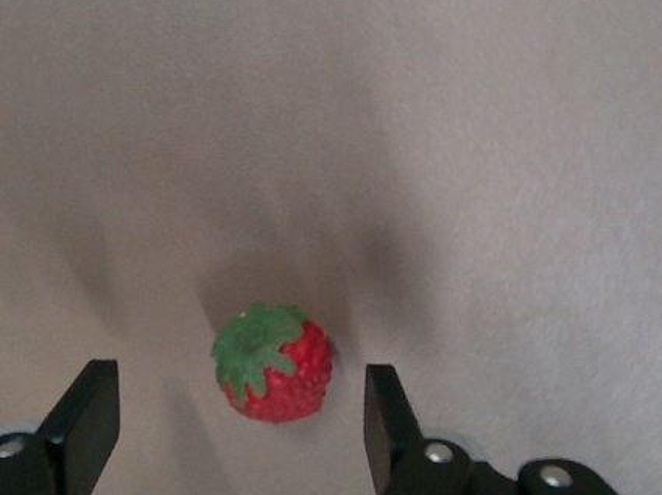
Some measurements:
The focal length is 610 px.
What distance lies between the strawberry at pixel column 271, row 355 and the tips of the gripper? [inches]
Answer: 0.9
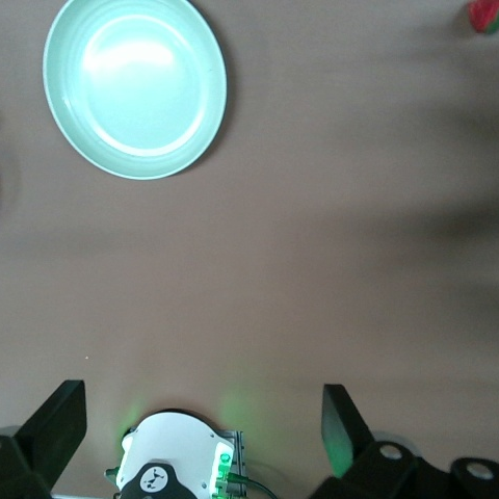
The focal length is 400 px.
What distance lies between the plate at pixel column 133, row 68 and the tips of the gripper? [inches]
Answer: 15.3
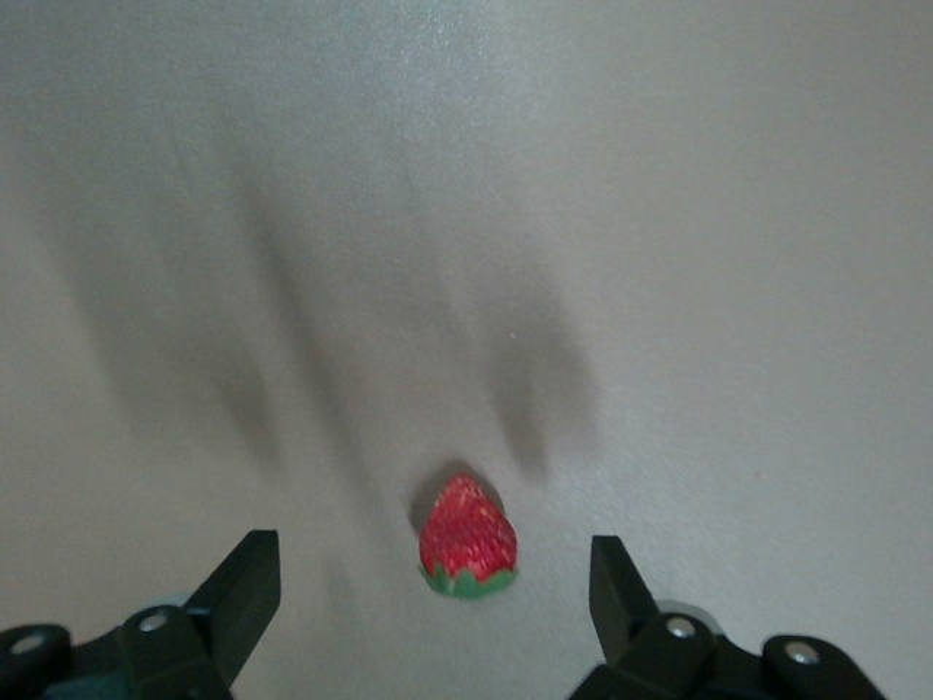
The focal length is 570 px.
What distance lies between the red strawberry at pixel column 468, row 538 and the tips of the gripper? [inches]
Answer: 0.7
